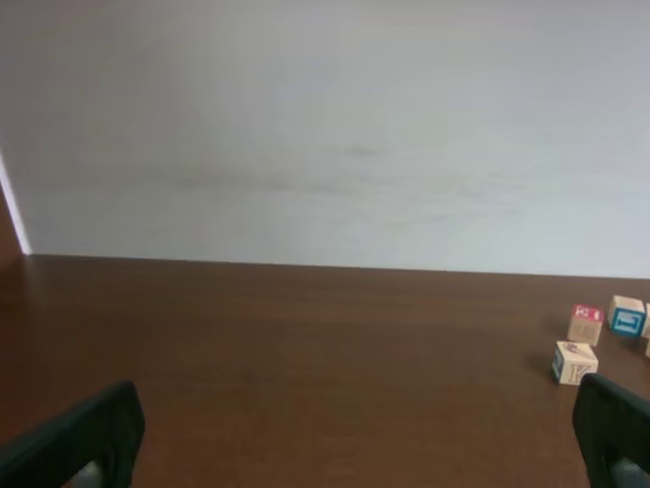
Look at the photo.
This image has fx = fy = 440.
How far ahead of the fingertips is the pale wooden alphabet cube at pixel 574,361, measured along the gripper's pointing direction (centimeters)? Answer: 24.6 cm
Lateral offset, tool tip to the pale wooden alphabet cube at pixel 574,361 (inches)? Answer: right: 7.8 in
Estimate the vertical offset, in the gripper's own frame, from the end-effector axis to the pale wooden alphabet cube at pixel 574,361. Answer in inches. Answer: down: 8.0 in
